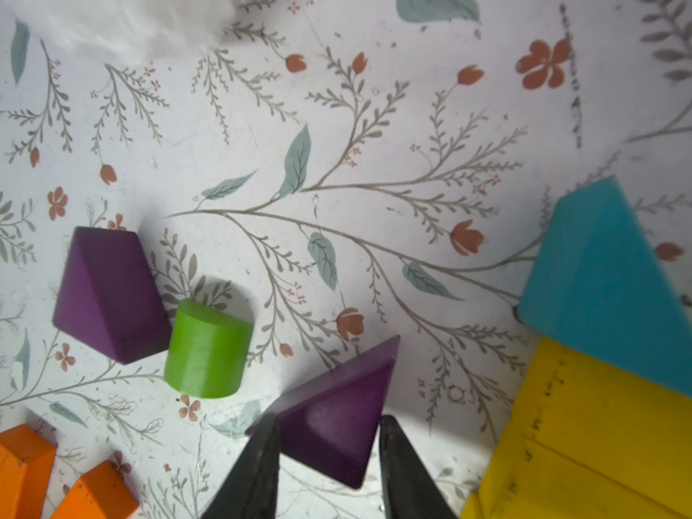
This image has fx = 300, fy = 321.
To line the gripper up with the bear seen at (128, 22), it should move 6.1cm left and 10.8cm up.
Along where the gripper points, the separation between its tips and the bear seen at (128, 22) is 4.7cm.
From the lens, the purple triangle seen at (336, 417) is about 9.8cm away.
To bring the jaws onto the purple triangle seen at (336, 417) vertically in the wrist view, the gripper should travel 0.2cm up.
